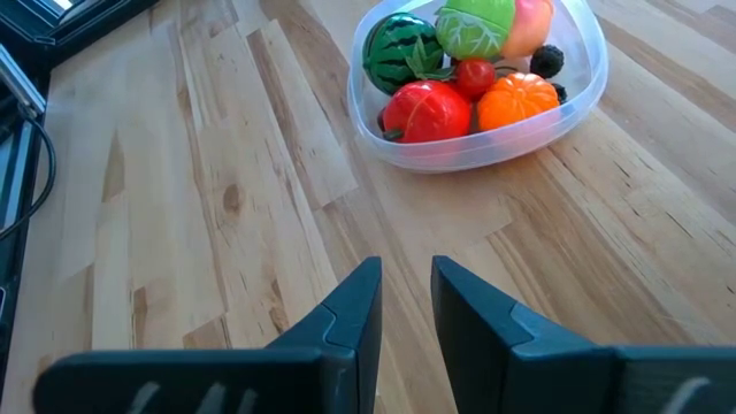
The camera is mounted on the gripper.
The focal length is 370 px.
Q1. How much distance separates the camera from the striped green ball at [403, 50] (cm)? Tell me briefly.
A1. Roughly 27.5 cm.

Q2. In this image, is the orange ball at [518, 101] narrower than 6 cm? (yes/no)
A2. yes

